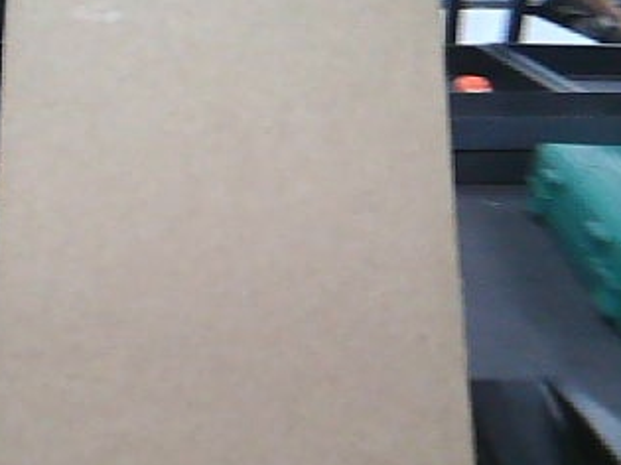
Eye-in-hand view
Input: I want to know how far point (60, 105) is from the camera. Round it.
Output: about 4 in
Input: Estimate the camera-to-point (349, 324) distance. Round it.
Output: about 4 in
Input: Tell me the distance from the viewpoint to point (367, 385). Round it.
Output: about 4 in
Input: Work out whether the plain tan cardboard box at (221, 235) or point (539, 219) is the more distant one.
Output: point (539, 219)
